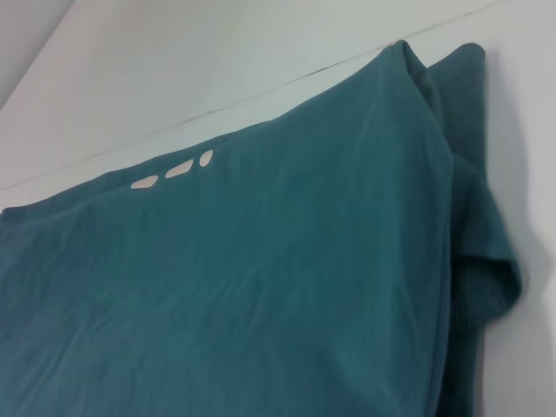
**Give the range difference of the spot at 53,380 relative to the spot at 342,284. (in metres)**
Around 0.093 m.

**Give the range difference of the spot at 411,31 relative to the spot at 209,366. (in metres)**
Around 0.087 m.

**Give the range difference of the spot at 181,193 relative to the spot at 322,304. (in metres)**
Around 0.152 m.

